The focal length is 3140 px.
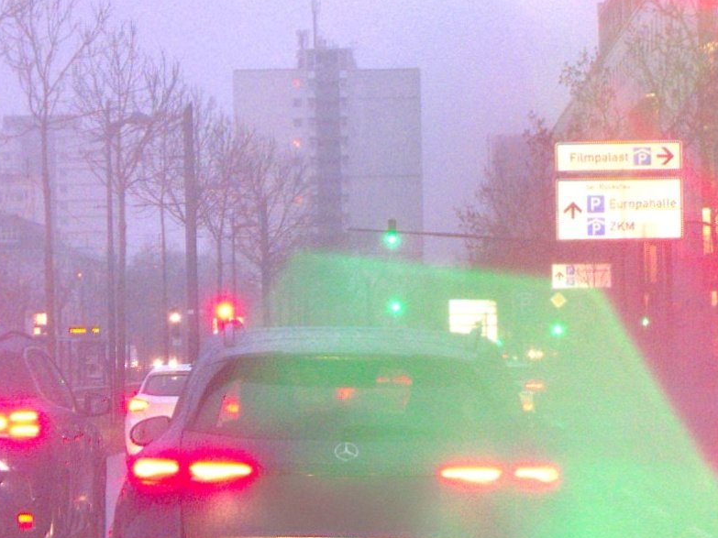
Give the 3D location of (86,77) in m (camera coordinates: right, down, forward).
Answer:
(-4.76, -3.32, 55.20)

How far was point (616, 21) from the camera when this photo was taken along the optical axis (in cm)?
4901

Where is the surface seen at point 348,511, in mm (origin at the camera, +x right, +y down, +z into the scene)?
(-36, 885, 11506)

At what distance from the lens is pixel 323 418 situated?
11.5m

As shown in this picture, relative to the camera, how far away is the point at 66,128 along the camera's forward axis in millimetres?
54915

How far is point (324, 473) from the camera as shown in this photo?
1153cm

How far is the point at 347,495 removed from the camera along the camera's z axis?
1154cm

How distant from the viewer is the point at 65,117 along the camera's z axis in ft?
180

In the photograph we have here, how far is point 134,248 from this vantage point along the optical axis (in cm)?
1150

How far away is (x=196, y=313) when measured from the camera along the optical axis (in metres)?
11.6

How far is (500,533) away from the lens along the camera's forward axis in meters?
11.5
